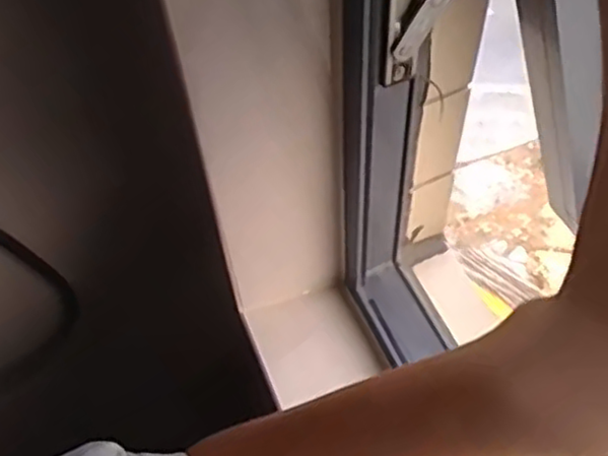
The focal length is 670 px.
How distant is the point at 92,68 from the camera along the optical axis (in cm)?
53.9

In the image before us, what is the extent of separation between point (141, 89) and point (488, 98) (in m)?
0.32

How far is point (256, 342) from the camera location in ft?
2.03

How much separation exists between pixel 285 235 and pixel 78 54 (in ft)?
0.76

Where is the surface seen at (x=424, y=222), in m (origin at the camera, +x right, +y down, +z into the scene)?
(0.107, -0.009, 0.618)

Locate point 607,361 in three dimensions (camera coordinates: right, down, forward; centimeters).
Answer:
(8.8, 3.6, 21.1)

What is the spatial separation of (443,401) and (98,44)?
393 millimetres

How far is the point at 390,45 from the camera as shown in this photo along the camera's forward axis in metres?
0.38

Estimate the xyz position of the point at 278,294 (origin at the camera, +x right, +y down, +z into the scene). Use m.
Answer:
(-0.024, 0.054, 0.612)

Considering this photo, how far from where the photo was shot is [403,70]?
411mm

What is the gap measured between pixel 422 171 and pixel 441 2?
0.20 m

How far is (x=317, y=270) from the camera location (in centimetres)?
61.1

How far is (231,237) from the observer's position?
1.914 ft

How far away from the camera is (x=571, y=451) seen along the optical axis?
9.01 inches

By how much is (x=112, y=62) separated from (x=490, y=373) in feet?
1.37

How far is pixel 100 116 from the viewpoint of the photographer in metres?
0.60

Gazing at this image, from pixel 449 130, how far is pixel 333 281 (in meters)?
0.18

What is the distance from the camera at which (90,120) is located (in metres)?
0.60
